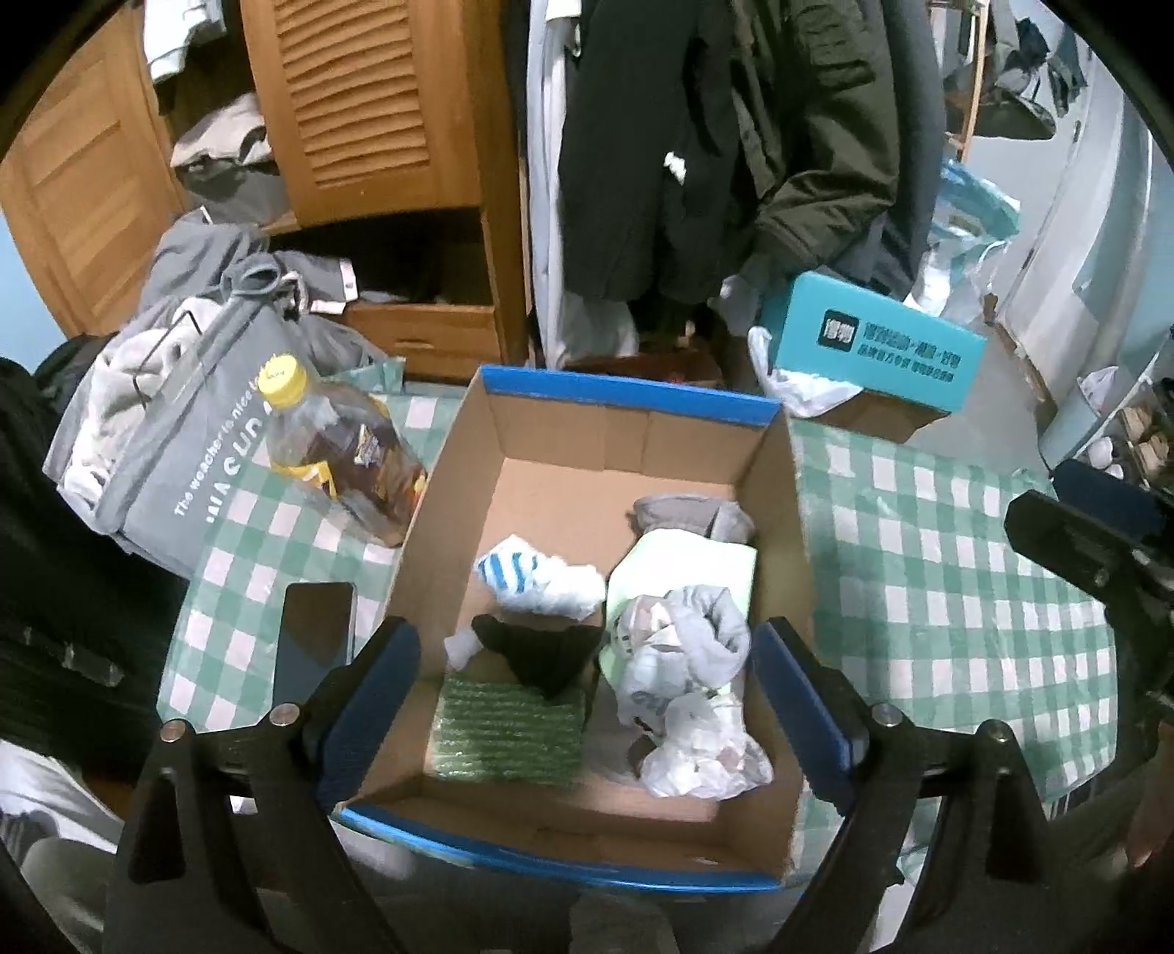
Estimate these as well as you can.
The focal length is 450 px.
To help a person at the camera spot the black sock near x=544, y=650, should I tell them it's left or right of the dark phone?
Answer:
Right
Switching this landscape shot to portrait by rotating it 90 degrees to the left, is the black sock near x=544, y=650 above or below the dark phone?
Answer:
Above
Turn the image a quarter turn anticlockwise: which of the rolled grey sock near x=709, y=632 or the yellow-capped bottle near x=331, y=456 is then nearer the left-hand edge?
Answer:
The yellow-capped bottle
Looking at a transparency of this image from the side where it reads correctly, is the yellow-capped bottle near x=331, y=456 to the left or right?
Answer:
Left
